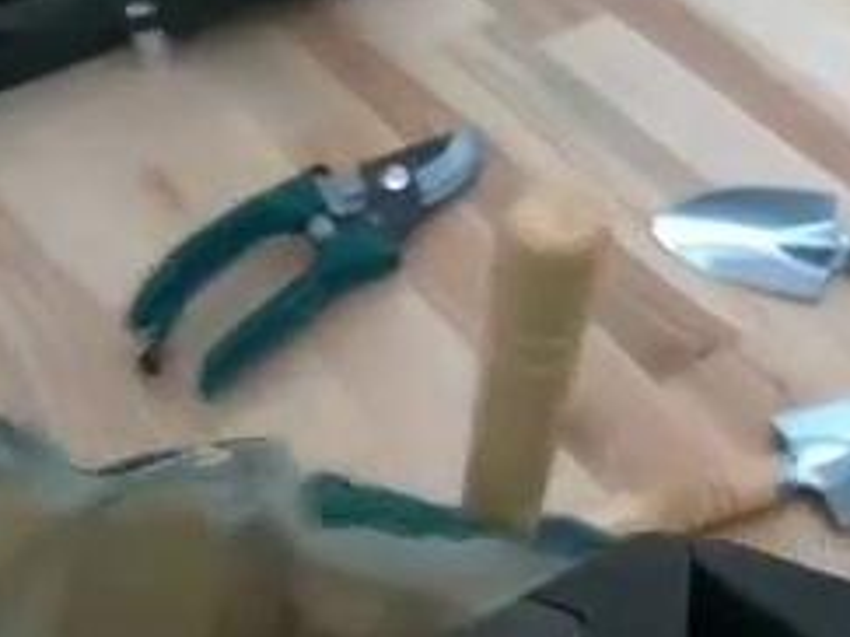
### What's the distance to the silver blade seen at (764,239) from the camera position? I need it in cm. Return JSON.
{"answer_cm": 43.2}

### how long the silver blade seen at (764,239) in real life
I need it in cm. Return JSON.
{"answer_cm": 7.4}

